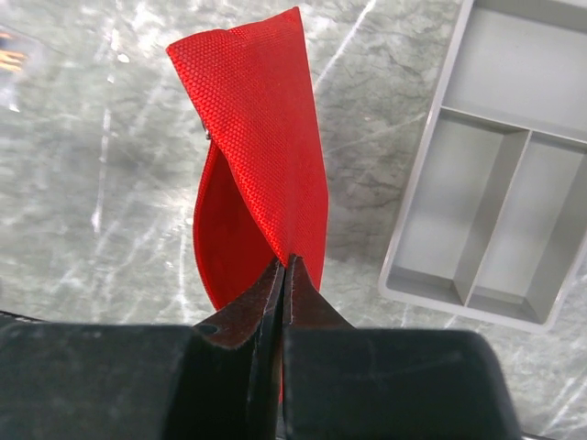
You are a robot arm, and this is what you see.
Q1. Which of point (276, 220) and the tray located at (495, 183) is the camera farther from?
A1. the tray located at (495, 183)

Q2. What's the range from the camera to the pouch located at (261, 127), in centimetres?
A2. about 11.8 centimetres

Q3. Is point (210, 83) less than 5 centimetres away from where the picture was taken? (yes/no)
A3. no

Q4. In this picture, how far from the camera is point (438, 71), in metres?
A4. about 0.276 metres

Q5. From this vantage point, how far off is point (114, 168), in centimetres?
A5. about 30.9 centimetres

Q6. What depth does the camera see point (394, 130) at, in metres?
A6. about 0.289 metres

